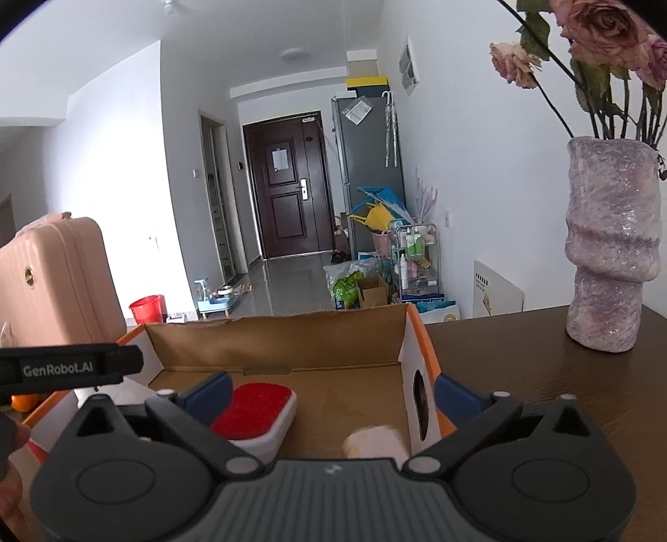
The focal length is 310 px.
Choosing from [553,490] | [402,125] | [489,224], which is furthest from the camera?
[402,125]

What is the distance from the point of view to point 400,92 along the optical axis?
2015 mm

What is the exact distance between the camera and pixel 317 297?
2.92 metres

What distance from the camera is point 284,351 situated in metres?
0.33

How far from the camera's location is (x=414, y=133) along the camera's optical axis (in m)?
1.93

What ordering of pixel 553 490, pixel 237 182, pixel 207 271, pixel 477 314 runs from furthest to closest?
pixel 237 182 > pixel 207 271 > pixel 477 314 > pixel 553 490

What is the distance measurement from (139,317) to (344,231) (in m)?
2.65

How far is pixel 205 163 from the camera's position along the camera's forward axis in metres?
2.98

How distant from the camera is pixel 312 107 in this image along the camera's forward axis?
385.9 cm

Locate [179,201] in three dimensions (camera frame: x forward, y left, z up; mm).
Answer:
(2438, 1398, 899)

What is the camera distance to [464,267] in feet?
4.57

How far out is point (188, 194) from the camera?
260.0cm

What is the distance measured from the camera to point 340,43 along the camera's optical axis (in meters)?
2.64

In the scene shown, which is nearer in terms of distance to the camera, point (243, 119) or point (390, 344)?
point (390, 344)

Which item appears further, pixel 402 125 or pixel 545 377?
pixel 402 125

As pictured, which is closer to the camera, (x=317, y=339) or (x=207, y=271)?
(x=317, y=339)

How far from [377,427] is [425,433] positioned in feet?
0.19

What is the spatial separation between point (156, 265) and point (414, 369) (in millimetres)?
2805

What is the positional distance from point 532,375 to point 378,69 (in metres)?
3.60

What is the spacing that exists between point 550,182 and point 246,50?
3.44 metres

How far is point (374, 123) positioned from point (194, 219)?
75.76 inches

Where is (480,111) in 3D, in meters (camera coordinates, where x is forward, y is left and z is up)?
(0.896, -0.534, 0.702)

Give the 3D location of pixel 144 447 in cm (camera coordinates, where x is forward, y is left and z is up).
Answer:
(5.4, 4.3, -3.3)
